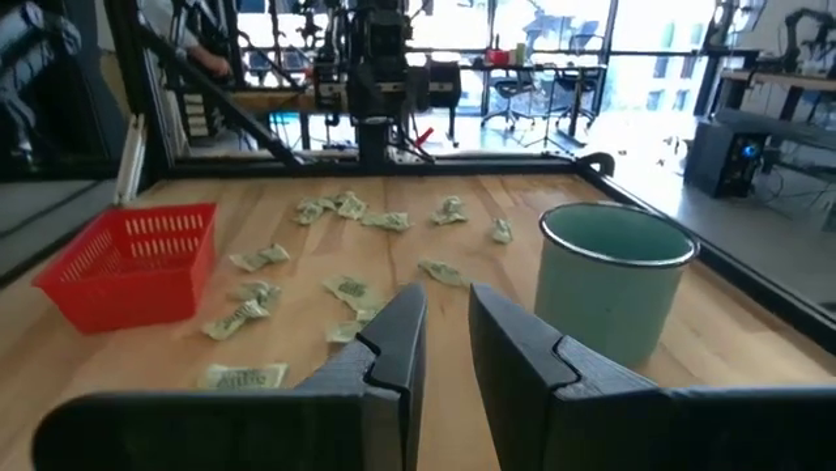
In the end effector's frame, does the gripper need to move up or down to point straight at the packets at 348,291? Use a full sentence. To aim directly at the packets at 348,291, the end effector must shift, in its own frame, down.
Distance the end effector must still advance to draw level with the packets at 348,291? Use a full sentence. Counting only the direction the gripper points, the packets at 348,291 are ahead of the jaw tips by 10.5 inches.
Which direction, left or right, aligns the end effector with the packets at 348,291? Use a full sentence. To bring the tool in line with the packets at 348,291, nudge it left.
